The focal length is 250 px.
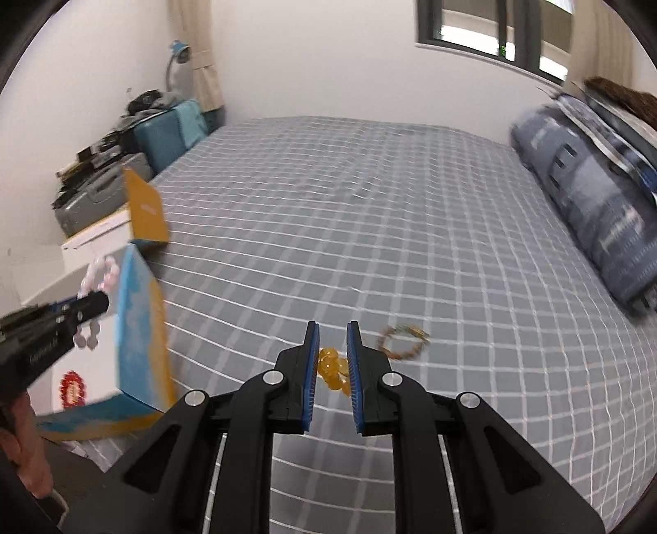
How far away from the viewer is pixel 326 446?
21.8cm

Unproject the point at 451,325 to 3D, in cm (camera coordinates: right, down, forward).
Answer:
(16.4, 8.0, 32.4)

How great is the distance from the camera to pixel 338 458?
208 mm

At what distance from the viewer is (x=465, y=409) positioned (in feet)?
0.180

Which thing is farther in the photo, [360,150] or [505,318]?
[360,150]

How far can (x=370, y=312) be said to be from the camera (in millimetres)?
347

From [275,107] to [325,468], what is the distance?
1306 mm

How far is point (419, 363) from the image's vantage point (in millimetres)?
284

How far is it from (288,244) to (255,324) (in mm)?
183

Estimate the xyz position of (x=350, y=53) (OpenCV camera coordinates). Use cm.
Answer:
(6.5, -89.4, 77.4)

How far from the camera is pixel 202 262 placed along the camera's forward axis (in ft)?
1.402

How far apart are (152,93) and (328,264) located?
1178 mm

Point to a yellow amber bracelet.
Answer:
(331, 368)

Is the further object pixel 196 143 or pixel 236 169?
pixel 196 143

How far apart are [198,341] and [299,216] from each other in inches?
13.25

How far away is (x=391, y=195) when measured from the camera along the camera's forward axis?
1.993 feet

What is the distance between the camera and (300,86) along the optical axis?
92.4 cm

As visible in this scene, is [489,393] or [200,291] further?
[200,291]
